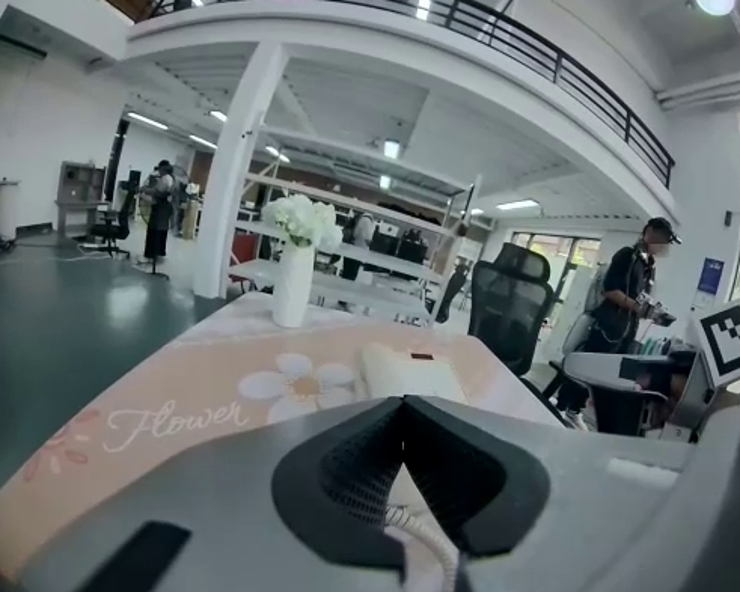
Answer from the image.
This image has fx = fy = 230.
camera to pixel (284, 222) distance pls 0.35 m
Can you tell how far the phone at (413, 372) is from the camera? 0.31 m
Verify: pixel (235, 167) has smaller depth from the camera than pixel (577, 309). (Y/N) Y
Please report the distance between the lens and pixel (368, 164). 2.05 m
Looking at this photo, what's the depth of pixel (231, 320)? 0.44 m
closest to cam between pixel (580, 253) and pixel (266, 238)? pixel (266, 238)
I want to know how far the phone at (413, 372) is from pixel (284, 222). 0.31 m
